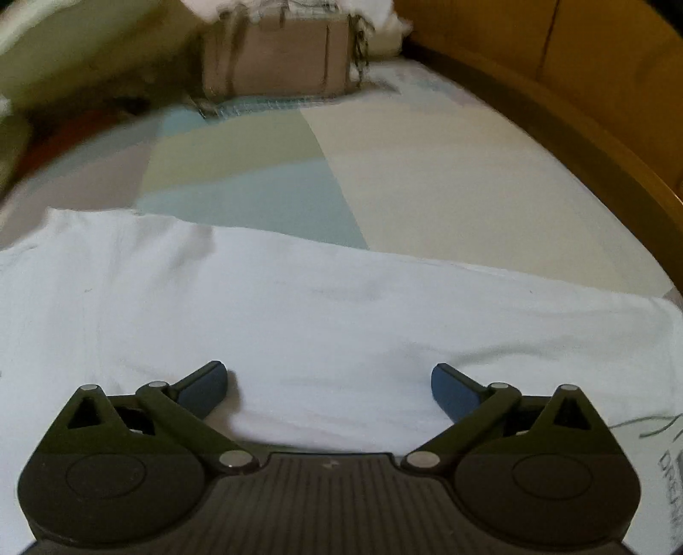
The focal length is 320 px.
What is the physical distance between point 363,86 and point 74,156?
41.1 centimetres

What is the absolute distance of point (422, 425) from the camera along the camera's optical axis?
0.119 m

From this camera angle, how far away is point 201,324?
0.490ft

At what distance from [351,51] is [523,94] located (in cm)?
24.3

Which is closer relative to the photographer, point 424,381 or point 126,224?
point 424,381

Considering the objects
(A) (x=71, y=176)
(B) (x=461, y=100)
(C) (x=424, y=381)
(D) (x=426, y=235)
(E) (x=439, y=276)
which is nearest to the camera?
(C) (x=424, y=381)

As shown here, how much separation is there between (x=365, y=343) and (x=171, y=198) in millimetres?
187

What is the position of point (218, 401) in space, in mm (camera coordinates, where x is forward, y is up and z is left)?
(118, -44, 46)

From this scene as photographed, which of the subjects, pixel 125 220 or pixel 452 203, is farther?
pixel 452 203

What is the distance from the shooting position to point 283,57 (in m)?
0.314

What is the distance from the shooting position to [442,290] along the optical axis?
16.2 cm

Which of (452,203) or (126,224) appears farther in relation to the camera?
(452,203)

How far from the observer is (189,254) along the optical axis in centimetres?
18.0

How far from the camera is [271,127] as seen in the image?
28.9 cm

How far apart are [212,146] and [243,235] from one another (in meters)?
0.146

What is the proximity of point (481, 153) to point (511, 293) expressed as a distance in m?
0.193

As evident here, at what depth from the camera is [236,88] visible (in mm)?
342

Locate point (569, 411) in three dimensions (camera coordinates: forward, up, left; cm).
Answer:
(7.0, -3.5, -7.0)

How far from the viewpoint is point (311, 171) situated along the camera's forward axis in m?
0.240

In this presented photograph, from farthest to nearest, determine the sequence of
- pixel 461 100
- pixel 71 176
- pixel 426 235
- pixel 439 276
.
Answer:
1. pixel 461 100
2. pixel 71 176
3. pixel 426 235
4. pixel 439 276

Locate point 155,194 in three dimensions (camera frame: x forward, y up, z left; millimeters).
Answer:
(223, 80, 145)

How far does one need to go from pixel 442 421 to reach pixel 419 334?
0.043m

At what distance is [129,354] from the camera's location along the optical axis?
13.5 cm
